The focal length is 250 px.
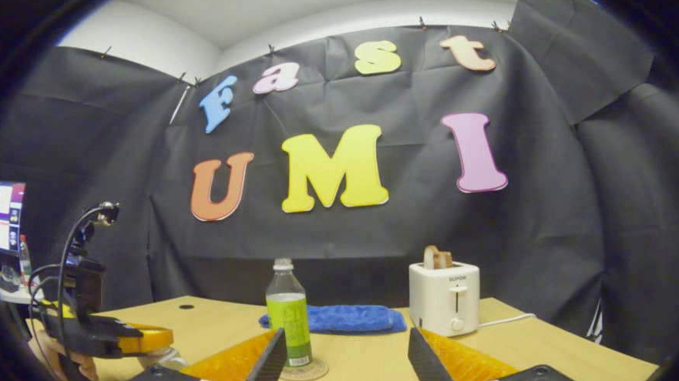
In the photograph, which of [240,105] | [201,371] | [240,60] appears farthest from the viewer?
[240,60]

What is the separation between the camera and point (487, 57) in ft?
2.650

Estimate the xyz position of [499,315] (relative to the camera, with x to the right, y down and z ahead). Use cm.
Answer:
(39.0, 32.8, 42.7)

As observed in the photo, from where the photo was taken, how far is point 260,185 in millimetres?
885

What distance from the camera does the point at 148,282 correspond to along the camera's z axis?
0.874 meters

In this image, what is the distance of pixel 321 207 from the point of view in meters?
0.785

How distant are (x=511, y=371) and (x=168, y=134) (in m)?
1.691

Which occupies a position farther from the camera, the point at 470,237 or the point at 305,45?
the point at 305,45

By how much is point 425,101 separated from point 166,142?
1.394 metres

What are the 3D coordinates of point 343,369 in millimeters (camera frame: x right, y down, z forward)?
(3, 329, 301)

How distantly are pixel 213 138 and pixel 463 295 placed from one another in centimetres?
121.1

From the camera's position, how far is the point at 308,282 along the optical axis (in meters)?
0.718

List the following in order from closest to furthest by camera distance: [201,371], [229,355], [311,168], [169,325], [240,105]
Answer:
[201,371], [229,355], [169,325], [311,168], [240,105]

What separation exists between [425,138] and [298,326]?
71.1 centimetres

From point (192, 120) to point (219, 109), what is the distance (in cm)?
20.7

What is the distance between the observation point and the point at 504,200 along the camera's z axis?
0.612 m

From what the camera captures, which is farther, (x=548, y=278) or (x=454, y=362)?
(x=548, y=278)

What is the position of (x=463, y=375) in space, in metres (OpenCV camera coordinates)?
(0.052, 0.085, 0.064)

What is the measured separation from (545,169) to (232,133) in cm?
124.7

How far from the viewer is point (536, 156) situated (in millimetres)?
605

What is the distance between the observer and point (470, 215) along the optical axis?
63.7cm

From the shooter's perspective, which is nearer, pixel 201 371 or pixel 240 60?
pixel 201 371

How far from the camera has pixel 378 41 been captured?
102.8cm
